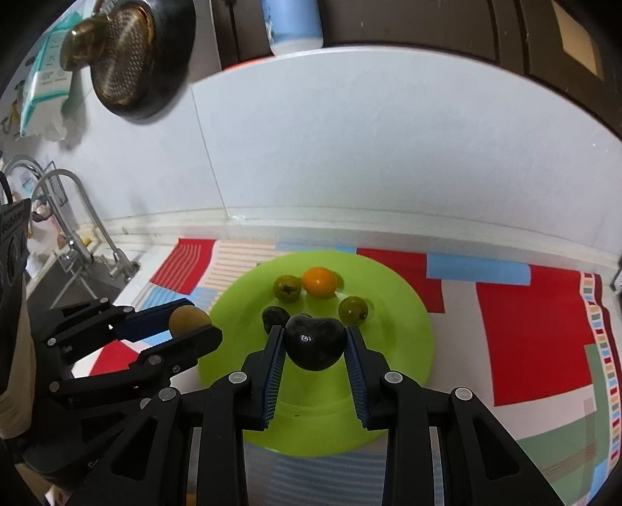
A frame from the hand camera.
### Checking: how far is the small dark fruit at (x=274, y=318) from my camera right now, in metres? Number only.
0.215

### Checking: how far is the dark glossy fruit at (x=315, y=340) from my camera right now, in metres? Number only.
0.105

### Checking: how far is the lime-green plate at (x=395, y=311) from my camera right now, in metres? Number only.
0.218

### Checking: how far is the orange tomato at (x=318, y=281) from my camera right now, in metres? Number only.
0.241

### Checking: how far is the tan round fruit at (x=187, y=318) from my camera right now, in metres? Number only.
0.143

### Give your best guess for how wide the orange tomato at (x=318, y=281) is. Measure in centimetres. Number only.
3.8

